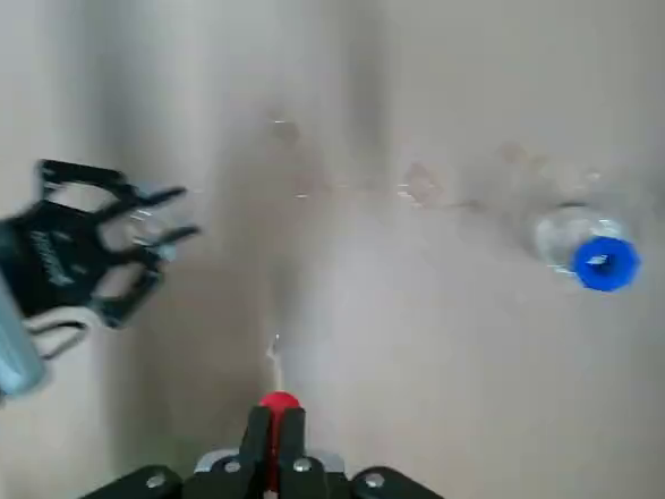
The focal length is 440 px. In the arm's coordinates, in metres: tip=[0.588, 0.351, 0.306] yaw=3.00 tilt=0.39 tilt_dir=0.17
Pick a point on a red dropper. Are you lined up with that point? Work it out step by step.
Red dropper: pixel (276, 403)
Spot straight below the gripper: (407, 262)
Offset right in the image ≈ 0.000 m
Offset up in the image ≈ 0.009 m, ignoring height (the point only appears below the landing spot because of the viewpoint)
Image right, in the arm's axes = (cos(yaw), sin(yaw)) = (cos(3.00), sin(3.00)) = (-0.990, 0.141)
Image up, in the arm's axes = (-sin(yaw), cos(yaw)) = (-0.141, -0.990)
Move = offset right × image right + offset up × image up = 0.000 × (-0.990, 0.141) + 0.009 × (-0.141, -0.990) = (-0.001, -0.009) m
Goal = tip + move = (0.588, 0.351) + (-0.001, -0.009) = (0.587, 0.342) m
Length of the move = √((-0.001)² + (-0.009)²) = 0.009 m
Lined up (within 0.02 m)? 0.009 < 0.02, so yes
